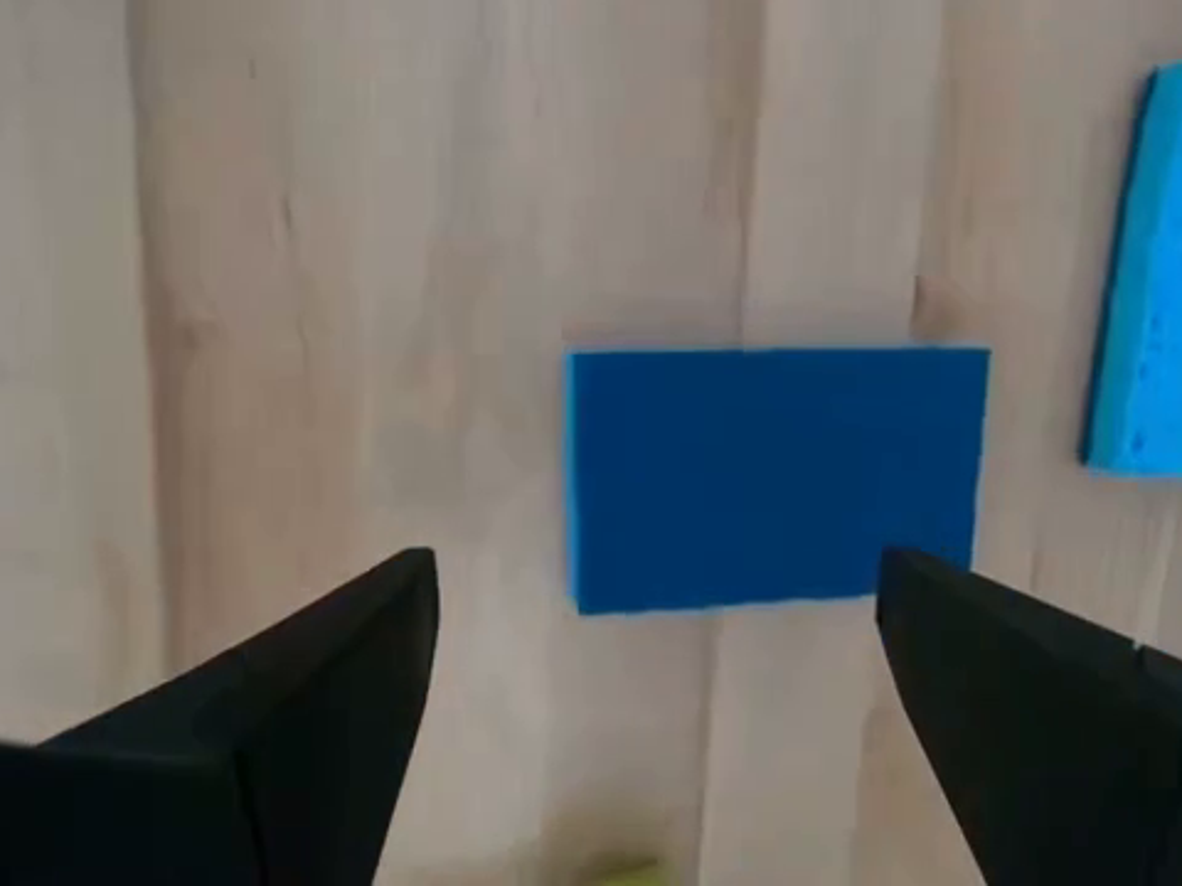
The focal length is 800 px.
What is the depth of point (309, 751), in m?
0.07
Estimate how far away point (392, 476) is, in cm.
19.3
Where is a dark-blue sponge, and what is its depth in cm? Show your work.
Location: (776, 476)
Opposite edges: (567, 482), (976, 479)
Apparent size = sqrt((976 - 567)^2 + (482 - 479)^2) = 409 px
True size: about 10.7 cm
Depth = focal length * true size / apparent size = 800 * 10.7 / 409 = 20.9 cm
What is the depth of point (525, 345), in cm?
19.4
